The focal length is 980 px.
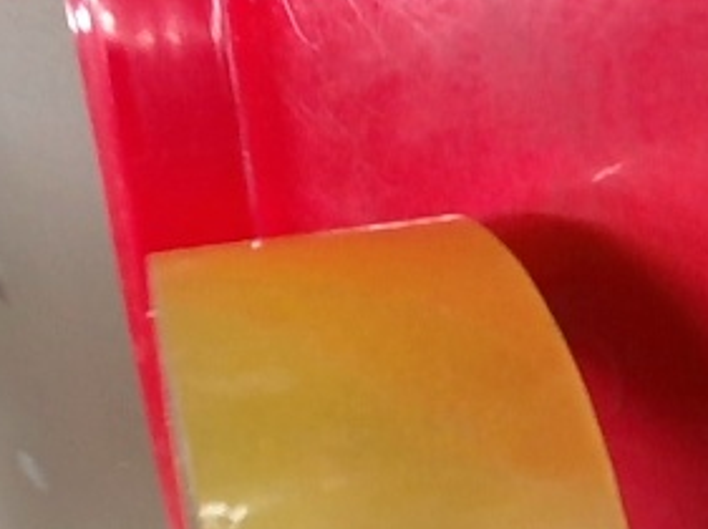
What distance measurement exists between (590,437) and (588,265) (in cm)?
5.0

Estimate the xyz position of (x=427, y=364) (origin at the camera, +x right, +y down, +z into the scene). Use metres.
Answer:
(0.009, 0.012, 0.118)

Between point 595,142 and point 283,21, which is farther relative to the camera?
point 283,21

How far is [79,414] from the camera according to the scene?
1.383 feet

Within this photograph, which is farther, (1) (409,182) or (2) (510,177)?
(1) (409,182)

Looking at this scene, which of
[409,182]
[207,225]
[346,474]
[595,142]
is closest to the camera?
[346,474]

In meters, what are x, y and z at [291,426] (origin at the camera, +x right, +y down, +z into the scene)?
(-0.007, 0.019, 0.112)

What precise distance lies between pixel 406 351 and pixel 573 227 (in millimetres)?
52

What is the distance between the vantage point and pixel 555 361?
4.68 inches

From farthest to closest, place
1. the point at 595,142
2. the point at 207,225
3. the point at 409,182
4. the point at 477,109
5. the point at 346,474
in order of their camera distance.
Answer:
the point at 207,225 > the point at 409,182 > the point at 477,109 > the point at 595,142 > the point at 346,474

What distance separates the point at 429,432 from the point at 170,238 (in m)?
0.14

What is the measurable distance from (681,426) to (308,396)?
0.217ft

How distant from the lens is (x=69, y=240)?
378 mm

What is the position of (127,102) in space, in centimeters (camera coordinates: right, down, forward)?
(-5.3, -3.8, 23.6)

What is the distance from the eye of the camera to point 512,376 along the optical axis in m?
0.12

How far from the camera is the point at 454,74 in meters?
0.17

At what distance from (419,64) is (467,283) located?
0.07 meters

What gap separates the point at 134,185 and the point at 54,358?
0.718 feet

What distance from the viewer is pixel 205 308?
0.13 metres

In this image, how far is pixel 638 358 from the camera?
0.15 m

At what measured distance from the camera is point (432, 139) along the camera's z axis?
0.18 metres

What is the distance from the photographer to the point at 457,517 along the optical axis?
0.11 meters

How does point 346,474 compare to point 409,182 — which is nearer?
point 346,474
